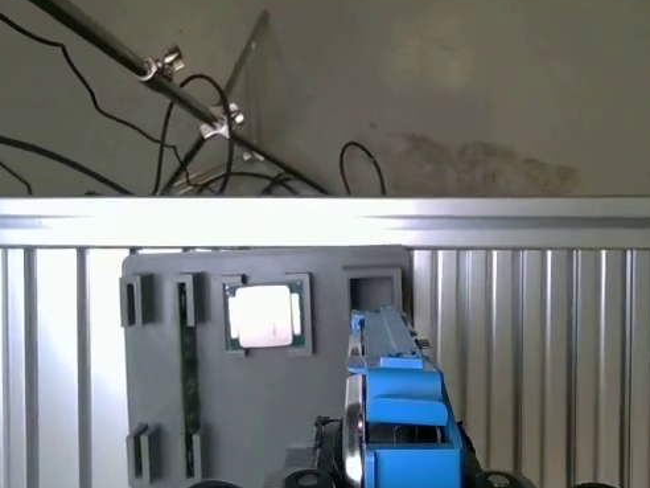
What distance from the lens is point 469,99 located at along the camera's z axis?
1209mm

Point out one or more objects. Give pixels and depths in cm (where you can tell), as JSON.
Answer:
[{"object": "holder plate", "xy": [164, 447], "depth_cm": 38.0}, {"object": "disk", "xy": [354, 447]}]

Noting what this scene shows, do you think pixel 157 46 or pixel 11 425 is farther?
pixel 157 46

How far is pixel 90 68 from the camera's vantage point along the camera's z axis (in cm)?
128.2

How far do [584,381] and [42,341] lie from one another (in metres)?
0.402

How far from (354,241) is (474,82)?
3.186 feet

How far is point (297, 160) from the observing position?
122.4 cm

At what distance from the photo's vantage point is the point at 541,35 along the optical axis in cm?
120.1

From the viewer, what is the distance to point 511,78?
1.204 metres

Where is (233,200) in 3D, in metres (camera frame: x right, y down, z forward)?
(-0.067, -0.032, 0.384)

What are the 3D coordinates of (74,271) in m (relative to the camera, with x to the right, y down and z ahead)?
(-0.184, 0.021, 0.390)

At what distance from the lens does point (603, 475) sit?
374 mm

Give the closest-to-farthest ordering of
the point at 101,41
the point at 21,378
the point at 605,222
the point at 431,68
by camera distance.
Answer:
the point at 605,222
the point at 21,378
the point at 101,41
the point at 431,68

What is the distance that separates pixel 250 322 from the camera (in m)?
0.362

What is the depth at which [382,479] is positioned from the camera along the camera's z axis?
99mm

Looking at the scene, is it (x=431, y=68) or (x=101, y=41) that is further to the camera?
(x=431, y=68)

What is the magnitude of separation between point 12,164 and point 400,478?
1.450 m

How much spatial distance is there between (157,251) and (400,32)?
1.015m
